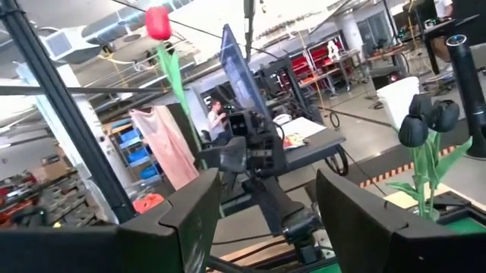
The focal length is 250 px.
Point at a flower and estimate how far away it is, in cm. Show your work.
Pixel: (414, 129)
Opposite edges: (413, 114), (413, 147)
Apparent span = 147 - 114 = 33 px
True span ~ 4.4 cm
Depth = focal length * true span / apparent span = 250 * 4.4 / 33 = 33.3 cm
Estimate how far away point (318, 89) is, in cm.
521.5
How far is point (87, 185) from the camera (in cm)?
356.9
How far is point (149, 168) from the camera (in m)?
4.771
